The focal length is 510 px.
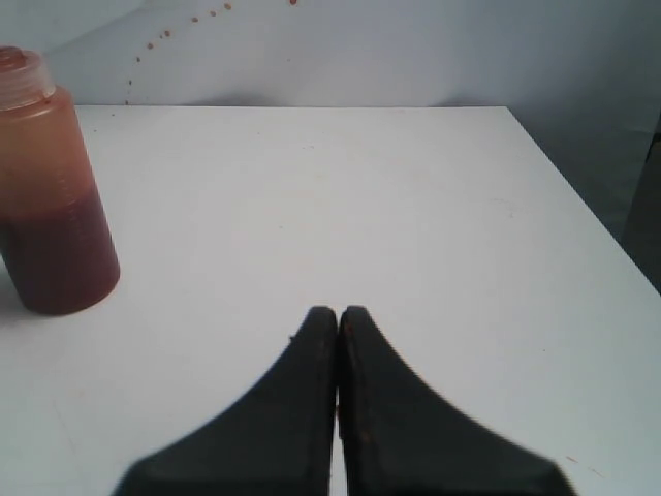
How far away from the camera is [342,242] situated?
446 mm

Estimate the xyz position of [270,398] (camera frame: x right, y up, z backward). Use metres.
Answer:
(-0.009, -0.026, -0.076)

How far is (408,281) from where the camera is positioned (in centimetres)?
40.3

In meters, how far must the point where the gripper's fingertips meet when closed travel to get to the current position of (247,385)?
0.214

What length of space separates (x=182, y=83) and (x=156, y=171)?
0.194 meters

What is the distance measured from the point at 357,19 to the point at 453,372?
48.2 cm

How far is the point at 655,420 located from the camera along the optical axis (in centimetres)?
30.1

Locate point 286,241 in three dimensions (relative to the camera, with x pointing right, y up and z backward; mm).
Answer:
(-38, -12, -445)

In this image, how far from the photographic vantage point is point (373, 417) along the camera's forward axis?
70 mm

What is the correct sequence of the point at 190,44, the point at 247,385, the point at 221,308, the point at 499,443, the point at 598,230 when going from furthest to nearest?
1. the point at 190,44
2. the point at 598,230
3. the point at 221,308
4. the point at 247,385
5. the point at 499,443

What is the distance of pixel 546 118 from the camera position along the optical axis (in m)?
0.722

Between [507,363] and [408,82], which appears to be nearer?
[507,363]

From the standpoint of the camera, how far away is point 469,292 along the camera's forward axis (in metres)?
0.393

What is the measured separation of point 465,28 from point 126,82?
44.9 centimetres

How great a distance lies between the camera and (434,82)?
2.286 feet

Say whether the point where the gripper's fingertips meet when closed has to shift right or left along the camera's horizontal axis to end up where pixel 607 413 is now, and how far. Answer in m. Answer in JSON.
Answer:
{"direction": "right", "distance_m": 0.163}

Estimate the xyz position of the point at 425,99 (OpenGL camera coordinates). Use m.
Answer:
(0.132, 0.178, -0.711)

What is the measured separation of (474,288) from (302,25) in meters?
0.426

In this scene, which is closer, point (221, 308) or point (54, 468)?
point (54, 468)

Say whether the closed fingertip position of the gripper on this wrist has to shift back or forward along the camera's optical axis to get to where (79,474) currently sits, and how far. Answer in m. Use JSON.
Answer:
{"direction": "forward", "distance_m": 0.149}

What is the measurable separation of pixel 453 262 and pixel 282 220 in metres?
0.159

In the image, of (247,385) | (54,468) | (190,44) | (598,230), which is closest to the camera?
(54,468)

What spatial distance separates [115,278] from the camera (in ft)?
1.283

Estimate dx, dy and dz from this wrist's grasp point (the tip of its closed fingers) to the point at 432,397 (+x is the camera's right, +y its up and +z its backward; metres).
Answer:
(0.014, 0.008, 0.043)

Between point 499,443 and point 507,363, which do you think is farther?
point 507,363

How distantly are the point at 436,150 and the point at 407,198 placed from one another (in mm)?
122

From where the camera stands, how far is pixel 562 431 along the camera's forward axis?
294mm
